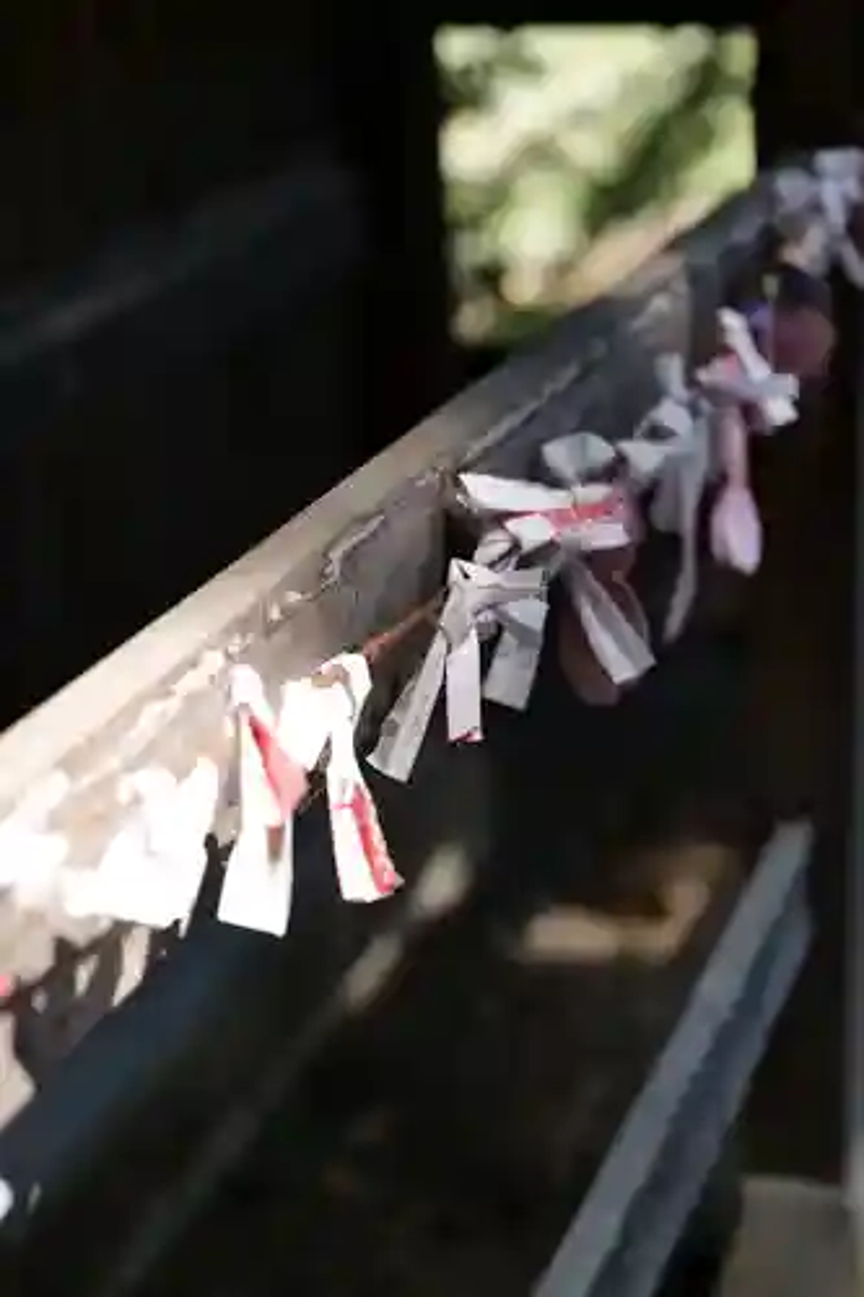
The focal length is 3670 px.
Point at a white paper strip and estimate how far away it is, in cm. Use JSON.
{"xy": [265, 805], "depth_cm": 109.4}
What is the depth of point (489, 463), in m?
1.317
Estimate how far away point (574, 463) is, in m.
1.357
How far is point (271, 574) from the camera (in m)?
1.168
